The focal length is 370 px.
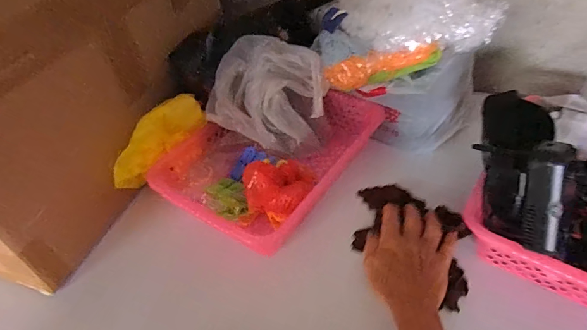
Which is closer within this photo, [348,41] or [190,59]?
[348,41]

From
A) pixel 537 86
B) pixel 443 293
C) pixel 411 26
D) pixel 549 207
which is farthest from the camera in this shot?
pixel 537 86

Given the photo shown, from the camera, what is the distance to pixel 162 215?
52.6 centimetres

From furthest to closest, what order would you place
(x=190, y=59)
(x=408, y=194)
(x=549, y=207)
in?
(x=190, y=59), (x=408, y=194), (x=549, y=207)

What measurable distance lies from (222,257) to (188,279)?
5.7 centimetres

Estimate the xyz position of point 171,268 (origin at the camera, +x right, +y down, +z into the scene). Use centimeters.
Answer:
(-17.2, 14.7, 52.6)

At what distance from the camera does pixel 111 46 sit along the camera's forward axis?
0.507 m

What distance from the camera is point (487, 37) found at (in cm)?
45.1

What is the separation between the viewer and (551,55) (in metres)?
0.649

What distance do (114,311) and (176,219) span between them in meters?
0.141

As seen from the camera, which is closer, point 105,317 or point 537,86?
point 105,317

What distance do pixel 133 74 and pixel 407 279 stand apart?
471 mm

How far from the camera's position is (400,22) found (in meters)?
0.462

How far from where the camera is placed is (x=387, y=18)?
0.467 metres

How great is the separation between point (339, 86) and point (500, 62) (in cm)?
38.3

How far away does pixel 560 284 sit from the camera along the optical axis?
392 millimetres

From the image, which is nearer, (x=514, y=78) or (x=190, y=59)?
(x=190, y=59)

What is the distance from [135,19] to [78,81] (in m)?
0.119

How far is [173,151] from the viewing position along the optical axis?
0.522 m

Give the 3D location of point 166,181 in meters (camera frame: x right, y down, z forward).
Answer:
(-0.176, 0.022, 0.516)

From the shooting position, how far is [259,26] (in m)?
0.668

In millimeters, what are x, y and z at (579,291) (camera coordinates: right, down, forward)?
(293, 129, 382)

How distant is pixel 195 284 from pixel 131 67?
330mm
